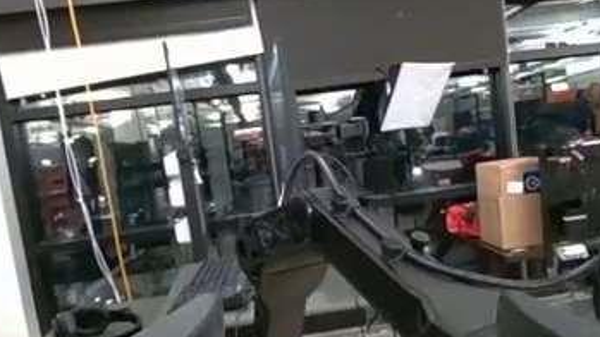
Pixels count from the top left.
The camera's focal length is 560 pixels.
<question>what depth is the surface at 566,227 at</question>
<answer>2.14 m</answer>
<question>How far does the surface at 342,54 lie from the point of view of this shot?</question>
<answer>3.54 m</answer>
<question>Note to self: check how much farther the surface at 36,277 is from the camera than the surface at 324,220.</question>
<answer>3.20 m</answer>
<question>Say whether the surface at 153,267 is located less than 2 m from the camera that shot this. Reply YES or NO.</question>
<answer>NO</answer>
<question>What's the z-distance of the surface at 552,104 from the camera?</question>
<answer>3.51 m</answer>
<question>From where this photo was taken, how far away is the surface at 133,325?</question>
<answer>1.27 m</answer>
